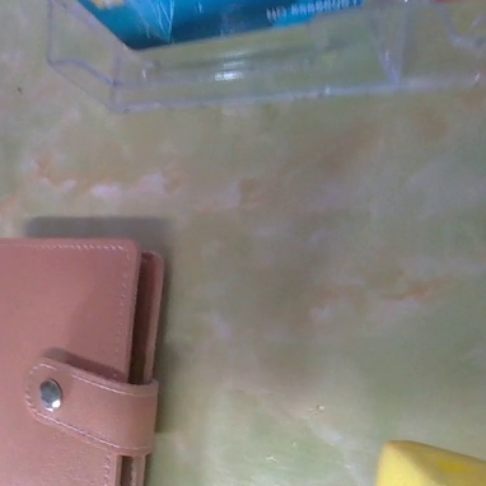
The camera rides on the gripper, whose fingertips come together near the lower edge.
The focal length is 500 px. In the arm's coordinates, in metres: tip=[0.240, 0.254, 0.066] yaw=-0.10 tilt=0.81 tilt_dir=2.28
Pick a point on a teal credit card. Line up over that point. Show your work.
Teal credit card: pixel (148, 8)
Going straight down, the gripper lands at: (303, 421)
Error right in the picture: about -0.031 m
Error up in the picture: about 0.120 m
Picture right, in the arm's axes = (cos(yaw), sin(yaw)) = (cos(-0.10), sin(-0.10)) = (0.995, -0.100)
Picture up, in the arm's axes = (-sin(yaw), cos(yaw)) = (0.100, 0.995)
Move = error right * picture right + error up * picture up = -0.031 * (0.995, -0.100) + 0.120 * (0.100, 0.995) = (-0.019, 0.122) m
Goal = tip + move = (0.240, 0.254) + (-0.019, 0.122) = (0.221, 0.376) m
Length of the move = sqrt((-0.019)^2 + 0.122^2) = 0.123 m
Already lined up (within 0.02 m)? 0.123 >= 0.02, so no
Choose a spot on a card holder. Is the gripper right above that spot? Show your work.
Card holder: pixel (71, 406)
Going straight down, the gripper lands at: (303, 421)
Error right in the picture: about -0.066 m
Error up in the picture: about 0.001 m
Picture right, in the arm's axes = (cos(yaw), sin(yaw)) = (cos(-0.10), sin(-0.10)) = (0.995, -0.100)
Picture up, in the arm's axes = (-sin(yaw), cos(yaw)) = (0.100, 0.995)
Move = error right * picture right + error up * picture up = -0.066 * (0.995, -0.100) + 0.001 * (0.100, 0.995) = (-0.066, 0.008) m
Goal = tip + move = (0.240, 0.254) + (-0.066, 0.008) = (0.174, 0.262) m
Length of the move = sqrt((-0.066)^2 + 0.008^2) = 0.066 m
Lined up (within 0.02 m)? 0.066 >= 0.02, so no
